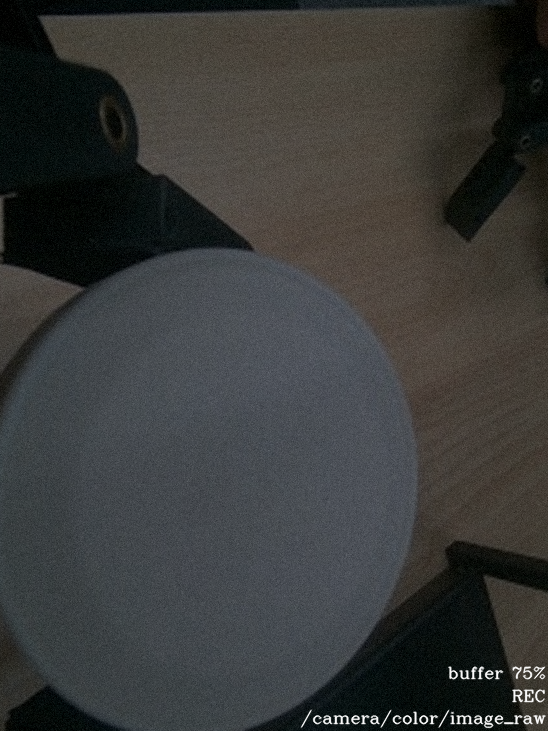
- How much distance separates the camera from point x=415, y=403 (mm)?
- 280 millimeters
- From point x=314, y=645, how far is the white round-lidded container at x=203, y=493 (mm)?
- 28 millimeters
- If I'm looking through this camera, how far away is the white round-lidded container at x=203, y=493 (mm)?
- 69 millimeters
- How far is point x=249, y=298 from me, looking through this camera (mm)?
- 73 millimeters
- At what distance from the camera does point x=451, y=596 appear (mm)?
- 267 millimeters
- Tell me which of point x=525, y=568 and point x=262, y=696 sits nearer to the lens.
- point x=262, y=696
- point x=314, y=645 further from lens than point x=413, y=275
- no
